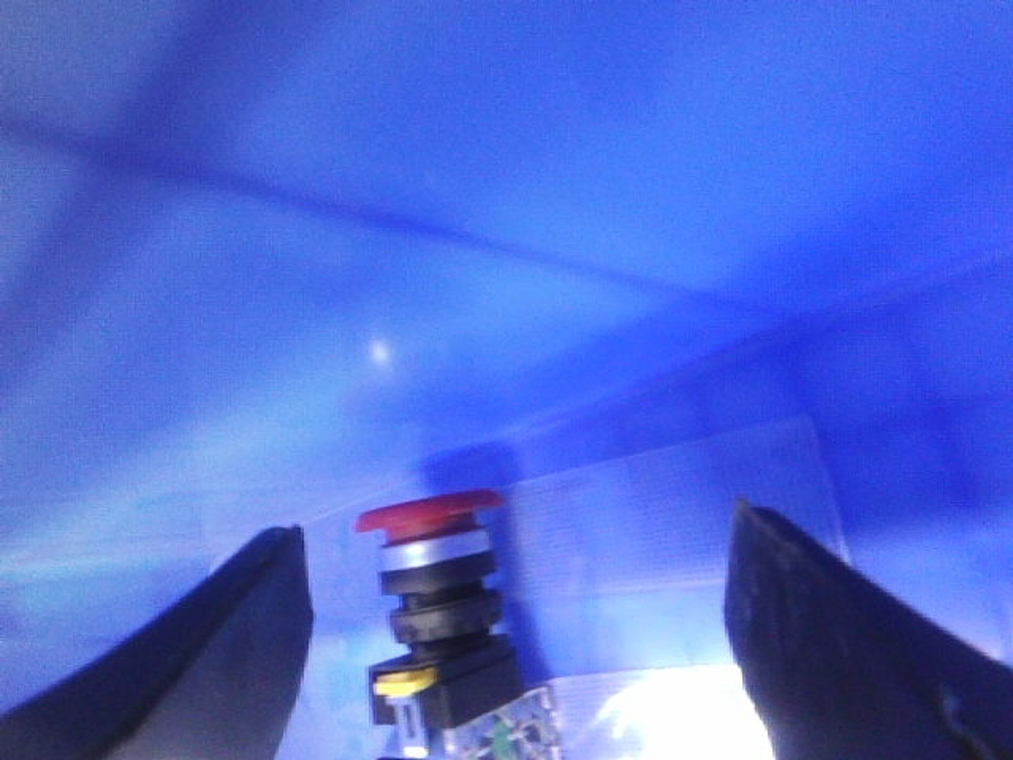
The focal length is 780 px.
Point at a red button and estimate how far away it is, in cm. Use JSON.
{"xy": [409, 521], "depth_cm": 19.0}
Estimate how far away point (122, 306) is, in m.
0.098
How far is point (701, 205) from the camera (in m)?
0.101
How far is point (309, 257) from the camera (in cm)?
9.5
